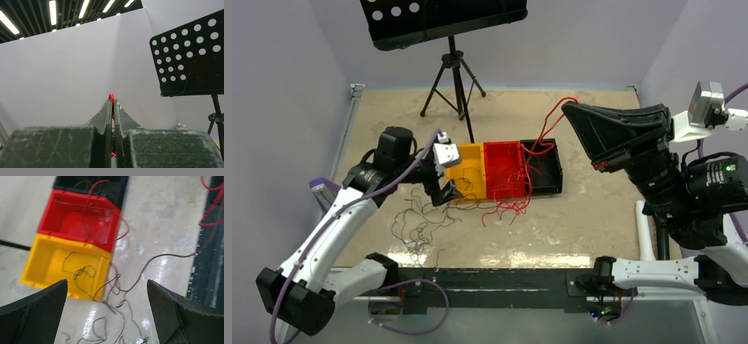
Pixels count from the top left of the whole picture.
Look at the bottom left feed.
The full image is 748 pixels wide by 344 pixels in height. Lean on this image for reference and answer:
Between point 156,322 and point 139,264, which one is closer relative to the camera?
point 156,322

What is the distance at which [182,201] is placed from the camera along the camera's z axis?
400 mm

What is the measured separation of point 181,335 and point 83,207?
0.37 meters

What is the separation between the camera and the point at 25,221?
41.3 cm

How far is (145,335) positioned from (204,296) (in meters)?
0.18

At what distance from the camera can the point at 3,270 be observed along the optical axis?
0.39 m

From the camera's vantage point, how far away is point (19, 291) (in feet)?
1.21

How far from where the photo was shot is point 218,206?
0.39 meters

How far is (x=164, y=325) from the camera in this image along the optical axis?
0.336 ft

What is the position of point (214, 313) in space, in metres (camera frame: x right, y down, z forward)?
(0.047, 0.025, 0.063)

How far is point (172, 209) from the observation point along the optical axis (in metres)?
0.40

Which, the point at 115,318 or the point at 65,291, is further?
the point at 115,318

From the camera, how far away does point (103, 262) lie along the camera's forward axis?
334 millimetres

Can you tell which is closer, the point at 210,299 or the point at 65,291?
the point at 65,291

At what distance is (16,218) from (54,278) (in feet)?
0.76

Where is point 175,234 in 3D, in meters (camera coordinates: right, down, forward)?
(0.172, -0.075, 0.381)

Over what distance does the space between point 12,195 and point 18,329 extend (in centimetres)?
51.8
